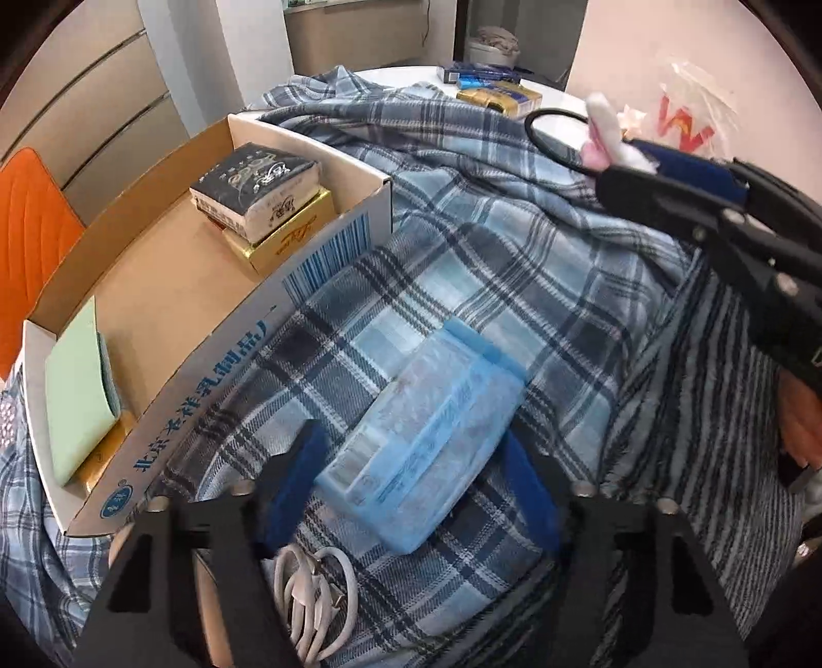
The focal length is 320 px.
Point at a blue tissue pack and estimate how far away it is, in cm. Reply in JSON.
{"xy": [426, 441], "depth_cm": 9.8}
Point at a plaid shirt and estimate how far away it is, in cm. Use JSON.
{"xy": [462, 246], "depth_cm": 15.4}
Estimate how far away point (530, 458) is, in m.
0.086
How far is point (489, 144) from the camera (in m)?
0.178
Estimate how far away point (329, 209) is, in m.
0.157
